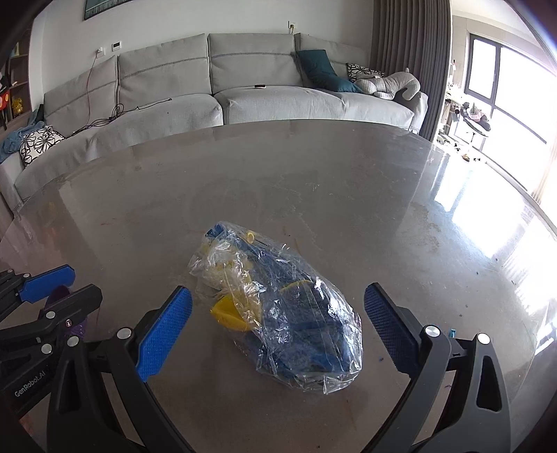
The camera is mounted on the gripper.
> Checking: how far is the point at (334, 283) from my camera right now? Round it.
16 centimeters.
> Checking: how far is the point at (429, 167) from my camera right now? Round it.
36 centimeters.
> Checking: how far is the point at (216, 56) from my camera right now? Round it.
116 centimeters.
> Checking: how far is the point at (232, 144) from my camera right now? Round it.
37 centimeters.
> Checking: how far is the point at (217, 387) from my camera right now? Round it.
10 centimeters.
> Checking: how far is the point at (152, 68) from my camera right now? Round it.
101 centimeters.
